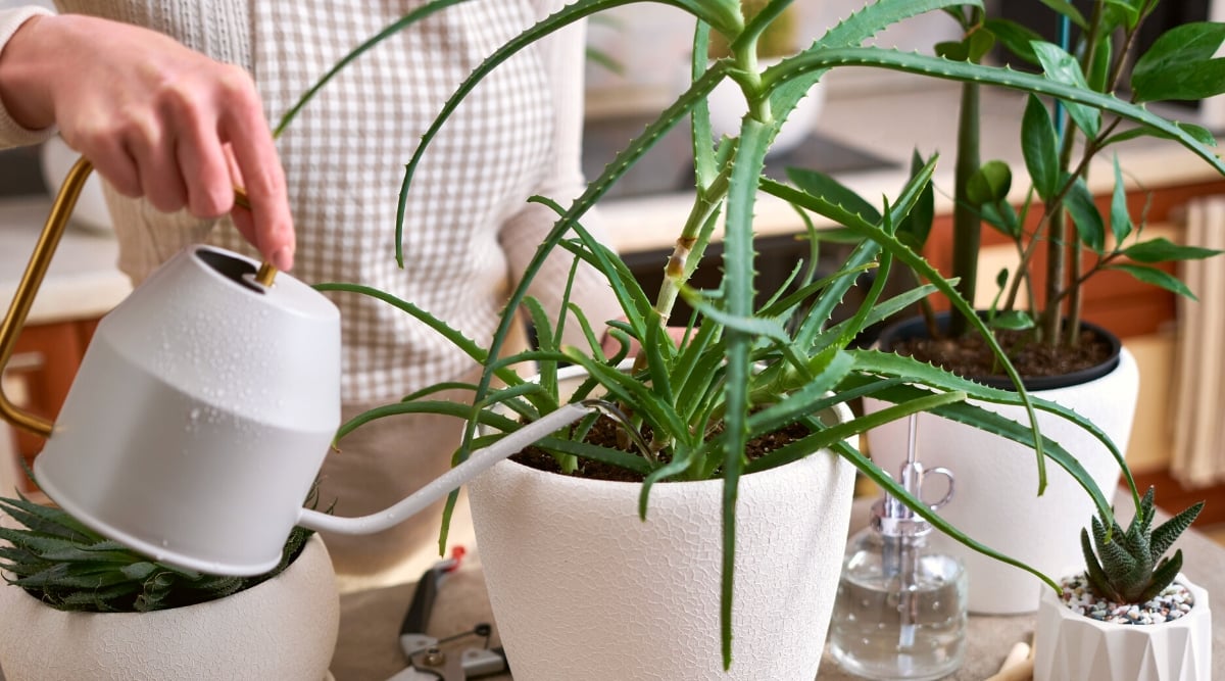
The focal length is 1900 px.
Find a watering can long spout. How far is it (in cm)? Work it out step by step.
Location: (447, 478)
Endpoints: (305, 527), (589, 409)
Apparent span = sqrt((589 - 305)^2 + (527 - 409)^2) = 308 px
True span: about 16.7 cm
Distance = focal length * true span / apparent span = 1900 * 16.7 / 308 = 103.0 cm
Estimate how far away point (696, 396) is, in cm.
110.8
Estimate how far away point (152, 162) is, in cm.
96.6
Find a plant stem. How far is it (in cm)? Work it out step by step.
Location: (963, 204)
Endpoints: (961, 335), (970, 82)
Apparent span = sqrt((970 - 961)^2 + (335 - 82)^2) = 253 px
True span: about 19.1 cm
Distance = focal length * true span / apparent span = 1900 * 19.1 / 253 = 143.4 cm
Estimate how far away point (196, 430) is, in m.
0.92
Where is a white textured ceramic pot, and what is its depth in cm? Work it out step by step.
Location: (1015, 485)
Endpoints: (943, 549), (1137, 380)
Apparent span = sqrt((1137 - 943)^2 + (549 - 380)^2) = 257 px
True span: about 17.5 cm
Distance = focal length * true span / apparent span = 1900 * 17.5 / 257 = 129.4 cm
